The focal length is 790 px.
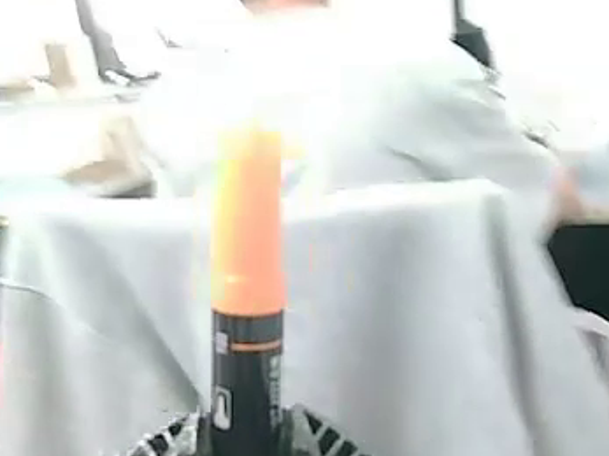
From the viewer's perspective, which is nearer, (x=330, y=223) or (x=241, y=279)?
(x=241, y=279)

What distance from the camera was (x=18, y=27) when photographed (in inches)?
90.74

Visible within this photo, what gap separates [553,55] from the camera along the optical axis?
176.9cm

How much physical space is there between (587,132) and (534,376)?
1.308 metres

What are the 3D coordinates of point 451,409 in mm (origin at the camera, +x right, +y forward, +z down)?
(110, 587, 136)

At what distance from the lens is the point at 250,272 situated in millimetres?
125

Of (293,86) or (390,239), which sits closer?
(390,239)

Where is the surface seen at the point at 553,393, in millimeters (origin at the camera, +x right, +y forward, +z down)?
(183, 579, 122)

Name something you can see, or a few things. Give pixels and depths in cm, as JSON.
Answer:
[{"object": "marker", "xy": [248, 230], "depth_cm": 12.4}]

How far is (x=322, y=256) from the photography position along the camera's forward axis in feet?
2.019

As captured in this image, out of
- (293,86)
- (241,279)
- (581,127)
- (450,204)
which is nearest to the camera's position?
(241,279)

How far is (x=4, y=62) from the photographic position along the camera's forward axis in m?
2.359

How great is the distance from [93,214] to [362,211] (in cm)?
25.8

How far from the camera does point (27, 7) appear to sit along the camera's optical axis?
2268mm

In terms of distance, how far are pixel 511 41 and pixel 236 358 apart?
1790 mm

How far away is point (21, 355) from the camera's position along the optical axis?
0.720 metres

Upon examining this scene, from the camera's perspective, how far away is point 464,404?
1.908 ft

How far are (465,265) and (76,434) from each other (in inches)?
16.37
